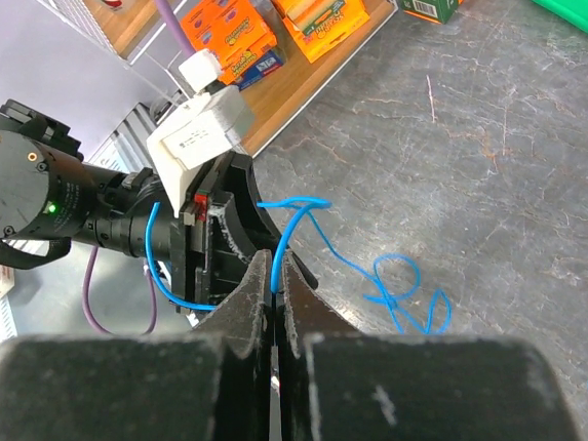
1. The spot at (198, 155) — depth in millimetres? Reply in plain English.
215 mm from the camera.
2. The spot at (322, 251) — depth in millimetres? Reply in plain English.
512 mm from the camera.
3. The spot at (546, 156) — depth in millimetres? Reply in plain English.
427 mm from the camera.
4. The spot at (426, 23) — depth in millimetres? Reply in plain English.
532 mm from the camera.
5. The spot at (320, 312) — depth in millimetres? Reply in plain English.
91 mm from the camera.
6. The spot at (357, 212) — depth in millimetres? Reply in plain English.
505 mm from the camera.
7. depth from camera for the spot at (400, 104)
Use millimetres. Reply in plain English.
It's 517 mm away.
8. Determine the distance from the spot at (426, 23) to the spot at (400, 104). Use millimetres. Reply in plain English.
121 mm or so.
